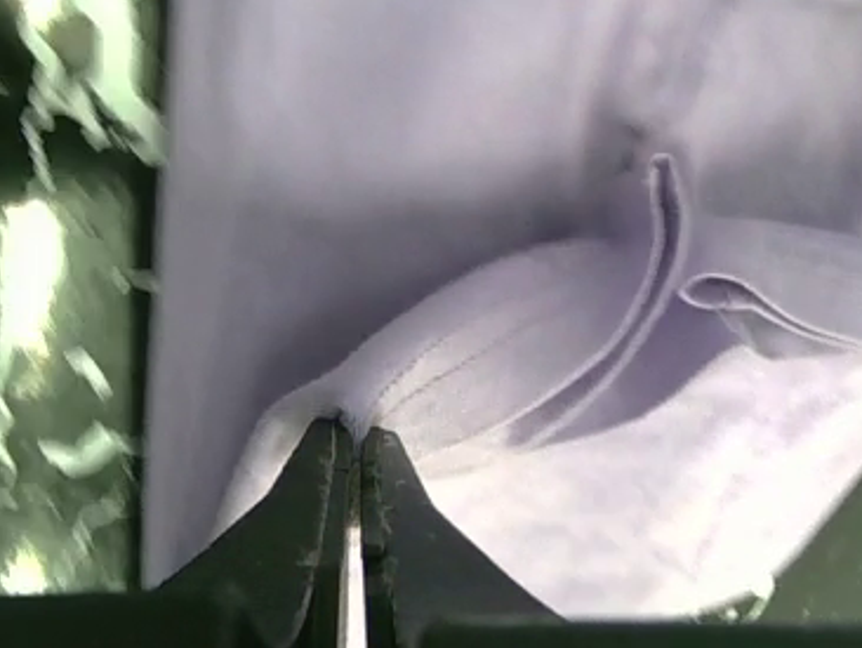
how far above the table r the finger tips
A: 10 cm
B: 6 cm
B

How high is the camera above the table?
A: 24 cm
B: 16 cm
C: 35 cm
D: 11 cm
B

